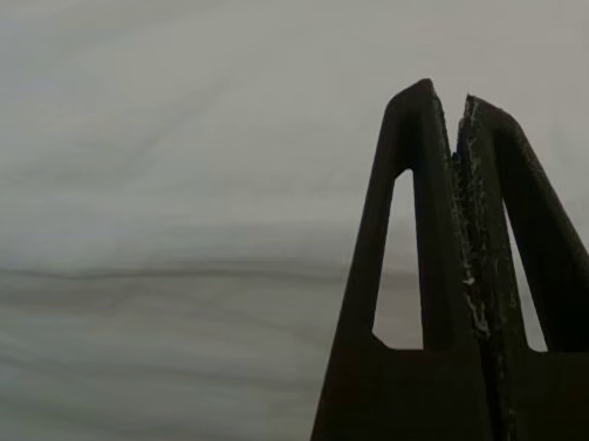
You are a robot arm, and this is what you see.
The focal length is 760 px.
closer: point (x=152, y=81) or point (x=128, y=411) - point (x=152, y=81)
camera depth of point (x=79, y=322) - 31.5 cm
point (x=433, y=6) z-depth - 28.6 cm
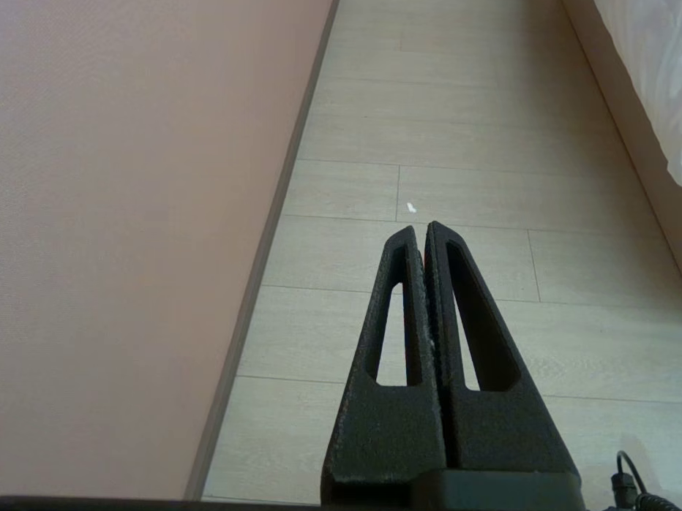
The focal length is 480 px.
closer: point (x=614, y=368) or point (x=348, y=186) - point (x=614, y=368)
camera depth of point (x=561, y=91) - 136.0 cm
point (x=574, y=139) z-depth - 121.6 cm
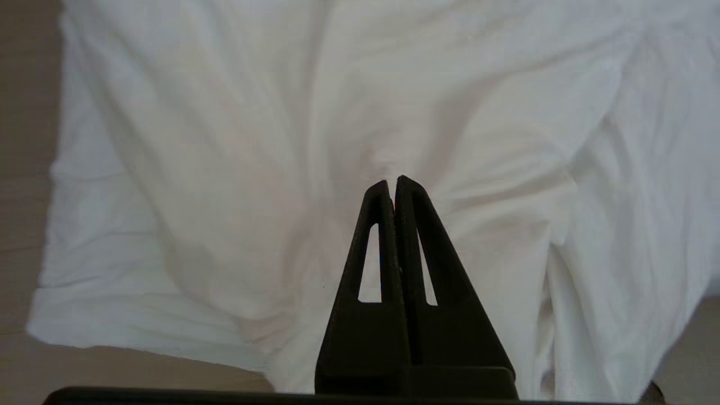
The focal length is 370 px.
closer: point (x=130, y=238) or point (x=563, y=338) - point (x=563, y=338)
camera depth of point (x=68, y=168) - 36.1 cm
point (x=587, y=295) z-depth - 25.8 cm
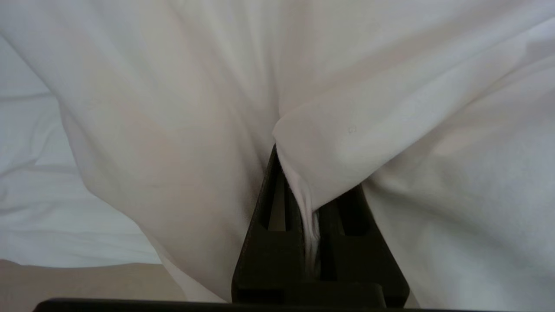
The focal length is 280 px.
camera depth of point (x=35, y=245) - 25.7 cm
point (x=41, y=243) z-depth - 25.6 cm
